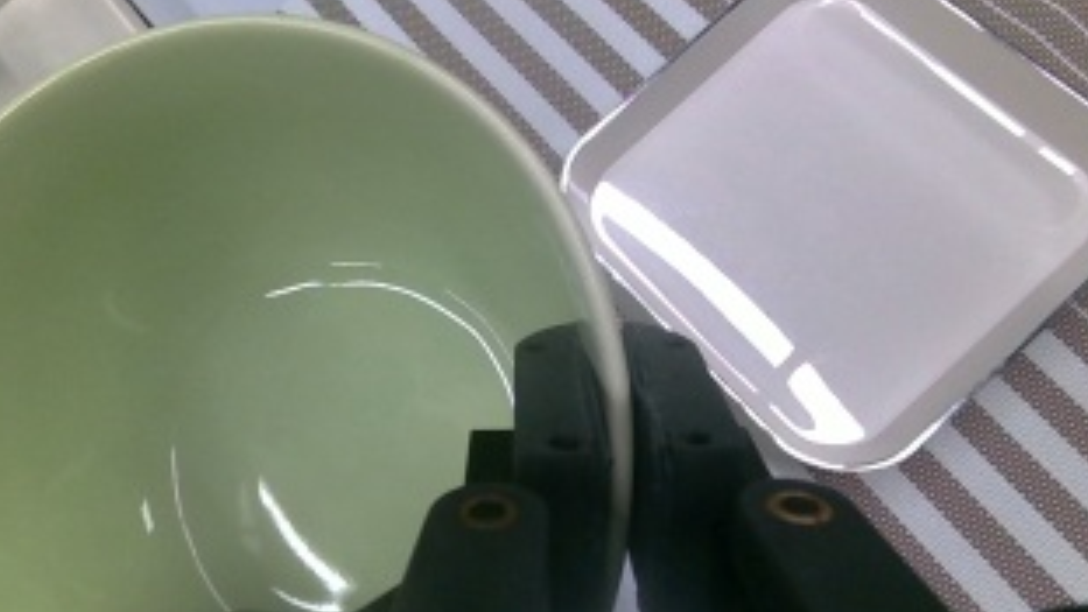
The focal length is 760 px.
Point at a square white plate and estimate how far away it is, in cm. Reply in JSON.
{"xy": [858, 187], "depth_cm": 27.0}
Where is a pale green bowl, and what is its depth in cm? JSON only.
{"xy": [180, 396], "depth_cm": 14.8}
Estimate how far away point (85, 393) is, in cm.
13.4
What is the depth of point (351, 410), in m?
0.152
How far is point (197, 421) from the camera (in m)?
0.151
